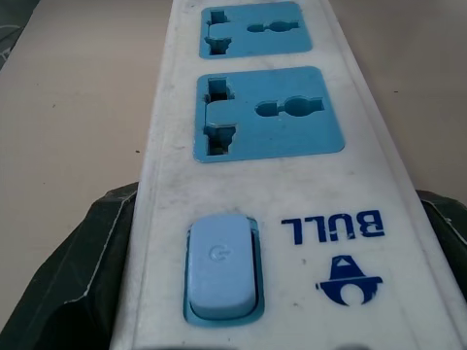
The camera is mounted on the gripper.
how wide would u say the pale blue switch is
1.1 centimetres
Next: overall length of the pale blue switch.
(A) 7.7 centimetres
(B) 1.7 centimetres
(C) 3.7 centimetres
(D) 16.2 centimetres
(B) 1.7 centimetres
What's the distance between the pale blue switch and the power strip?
1.5 centimetres
